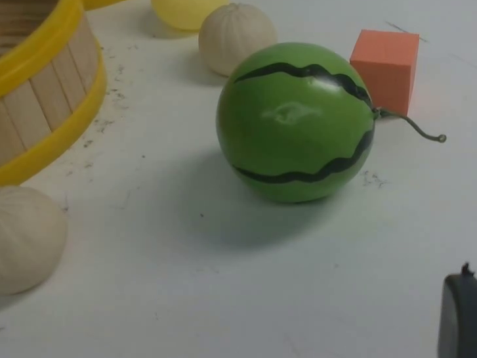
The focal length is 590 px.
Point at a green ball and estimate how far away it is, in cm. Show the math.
Pixel: (296, 113)
Endpoints: (250, 56), (340, 186)
Size in the image = sqrt((340 - 250)^2 + (186 - 56)^2) = 158 px
Actual size: about 7.1 cm
Depth = focal length * actual size / size in the image = 590 * 7.1 / 158 = 26.5 cm
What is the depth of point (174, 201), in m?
0.304
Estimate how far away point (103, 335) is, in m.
0.251
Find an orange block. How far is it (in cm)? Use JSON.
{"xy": [383, 59], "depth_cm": 31.8}
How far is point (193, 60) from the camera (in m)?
0.398
